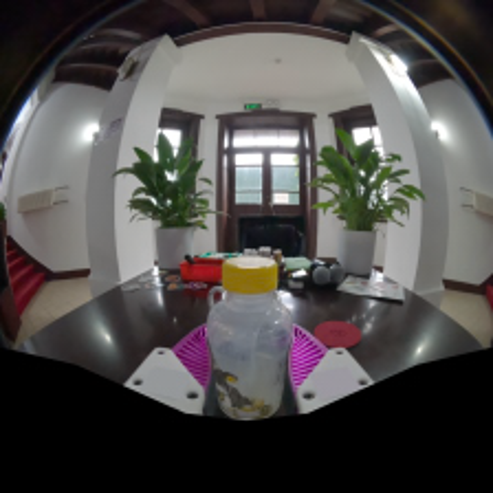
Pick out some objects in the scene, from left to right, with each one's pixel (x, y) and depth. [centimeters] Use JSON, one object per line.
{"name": "potted green plant", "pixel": [168, 194], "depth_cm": 60.0}
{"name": "red box", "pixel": [207, 271], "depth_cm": 56.6}
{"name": "red round coaster", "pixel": [333, 333], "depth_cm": 28.7}
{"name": "potted green plant", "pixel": [355, 188], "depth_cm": 64.0}
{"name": "paper sheet", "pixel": [377, 287], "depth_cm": 47.1}

